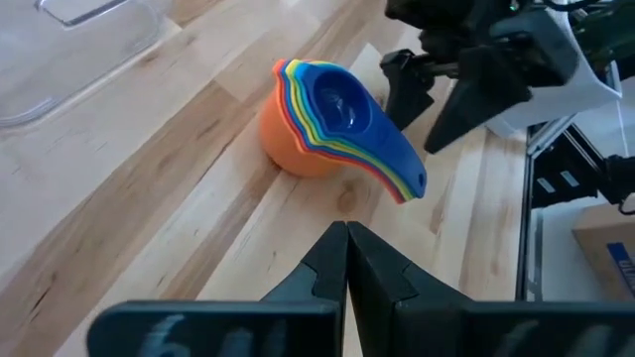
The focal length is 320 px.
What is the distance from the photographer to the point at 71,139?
194 millimetres

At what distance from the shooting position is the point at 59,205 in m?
0.18

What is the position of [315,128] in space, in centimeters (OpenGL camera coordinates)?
(-0.3, 3.4, -21.0)

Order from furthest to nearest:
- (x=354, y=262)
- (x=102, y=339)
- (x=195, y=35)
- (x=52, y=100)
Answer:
1. (x=195, y=35)
2. (x=52, y=100)
3. (x=354, y=262)
4. (x=102, y=339)

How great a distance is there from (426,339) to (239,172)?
0.703 feet

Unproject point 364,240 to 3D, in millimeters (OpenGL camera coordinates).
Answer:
(12, -16, -88)

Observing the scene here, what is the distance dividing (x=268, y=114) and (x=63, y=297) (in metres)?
0.17

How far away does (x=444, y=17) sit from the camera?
263mm

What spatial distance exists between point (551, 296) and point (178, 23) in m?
2.58

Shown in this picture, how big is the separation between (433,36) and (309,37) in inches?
4.96

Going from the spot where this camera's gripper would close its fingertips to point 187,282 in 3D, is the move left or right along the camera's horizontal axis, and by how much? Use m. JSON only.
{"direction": "left", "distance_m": 0.094}

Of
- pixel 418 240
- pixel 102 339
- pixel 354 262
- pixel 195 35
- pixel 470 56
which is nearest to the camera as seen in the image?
pixel 102 339

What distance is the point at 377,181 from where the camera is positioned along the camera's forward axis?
1.052 feet

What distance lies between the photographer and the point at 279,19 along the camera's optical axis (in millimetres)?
322

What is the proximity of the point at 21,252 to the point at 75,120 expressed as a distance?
0.269 ft

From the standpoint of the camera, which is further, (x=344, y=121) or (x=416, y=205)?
(x=416, y=205)

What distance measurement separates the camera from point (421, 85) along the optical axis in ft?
1.06

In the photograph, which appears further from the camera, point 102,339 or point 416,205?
point 416,205

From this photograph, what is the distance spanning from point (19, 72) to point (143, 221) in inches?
4.51

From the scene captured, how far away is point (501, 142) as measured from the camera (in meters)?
0.49

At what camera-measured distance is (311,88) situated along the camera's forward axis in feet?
0.70

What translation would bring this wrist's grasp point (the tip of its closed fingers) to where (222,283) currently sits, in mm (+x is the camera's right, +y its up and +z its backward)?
(-75, -49, -104)

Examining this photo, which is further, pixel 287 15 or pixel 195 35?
pixel 287 15

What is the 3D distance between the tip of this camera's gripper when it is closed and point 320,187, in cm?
17.3

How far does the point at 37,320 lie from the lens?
0.16 meters

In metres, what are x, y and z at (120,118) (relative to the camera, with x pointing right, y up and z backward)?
(-0.133, 0.042, -0.213)

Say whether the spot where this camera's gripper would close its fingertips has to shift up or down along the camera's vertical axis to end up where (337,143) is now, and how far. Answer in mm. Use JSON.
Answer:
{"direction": "up", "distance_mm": 45}
